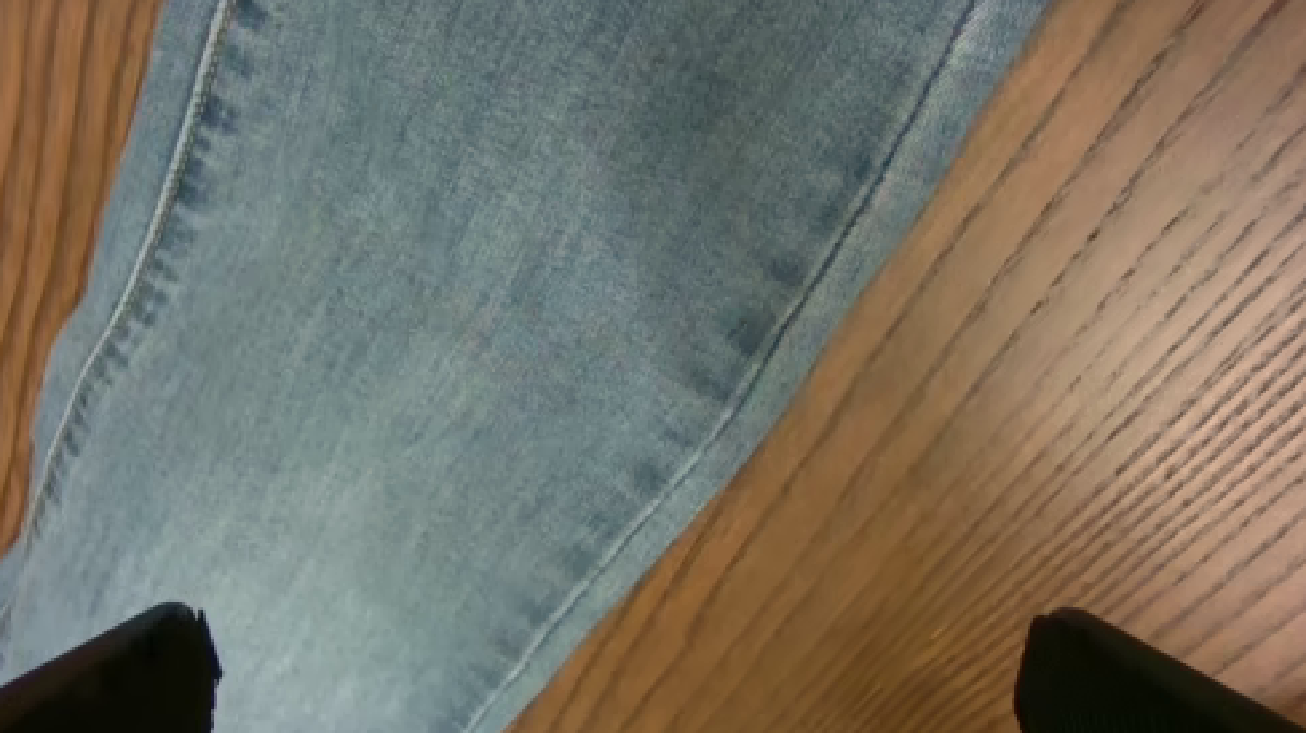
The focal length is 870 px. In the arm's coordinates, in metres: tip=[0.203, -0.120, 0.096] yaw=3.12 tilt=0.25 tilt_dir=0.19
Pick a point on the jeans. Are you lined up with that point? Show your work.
Jeans: at (560, 97)
Spot straight below the gripper: (737, 278)
Offset right in the image ≈ -0.039 m
Offset up in the image ≈ 0.035 m
Image right, in the arm's axes = (cos(yaw), sin(yaw)) = (cos(3.12), sin(3.12)) = (-1.000, 0.022)
Image up, in the arm's axes = (-sin(yaw), cos(yaw)) = (-0.022, -1.000)
Move = offset right × image right + offset up × image up = -0.039 × (-1.000, 0.022) + 0.035 × (-0.022, -1.000) = (0.038, -0.036) m
Goal = tip + move = (0.203, -0.120) + (0.038, -0.036) = (0.241, -0.156) m
Distance to move = √(0.038² + (-0.036)²) = 0.052 m
Lined up (within 0.02 m)? 0.052 ≥ 0.02, so no
